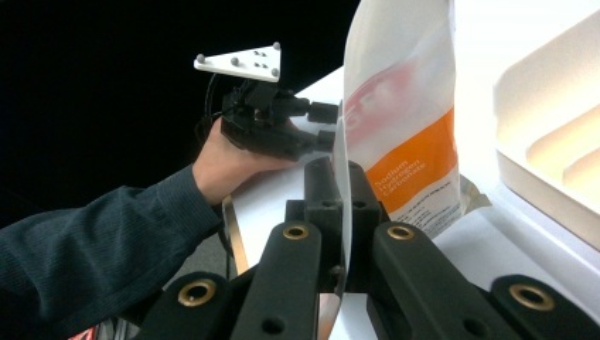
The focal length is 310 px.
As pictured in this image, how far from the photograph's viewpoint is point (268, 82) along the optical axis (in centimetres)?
27.7

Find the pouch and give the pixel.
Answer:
(406, 121)

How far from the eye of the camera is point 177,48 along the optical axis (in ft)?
3.373

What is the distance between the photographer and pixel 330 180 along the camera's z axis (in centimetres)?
9.9

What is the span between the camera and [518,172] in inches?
8.20

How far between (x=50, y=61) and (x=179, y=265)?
0.954 m

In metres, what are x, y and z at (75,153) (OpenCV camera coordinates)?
(-0.822, -0.063, 1.124)

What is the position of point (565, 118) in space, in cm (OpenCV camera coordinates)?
(20.3, -4.0, 23.2)

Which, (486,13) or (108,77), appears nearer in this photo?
(486,13)

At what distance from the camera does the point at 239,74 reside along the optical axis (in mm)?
258

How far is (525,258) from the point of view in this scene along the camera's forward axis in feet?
0.686

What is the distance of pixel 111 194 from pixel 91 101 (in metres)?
0.888

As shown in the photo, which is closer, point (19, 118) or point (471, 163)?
point (471, 163)

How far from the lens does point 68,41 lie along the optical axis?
91.6cm

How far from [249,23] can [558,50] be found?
1.004 meters

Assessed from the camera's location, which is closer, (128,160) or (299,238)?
(299,238)

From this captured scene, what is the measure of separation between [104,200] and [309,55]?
100.7cm

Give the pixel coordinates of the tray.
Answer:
(559, 152)

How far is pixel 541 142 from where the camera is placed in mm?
203
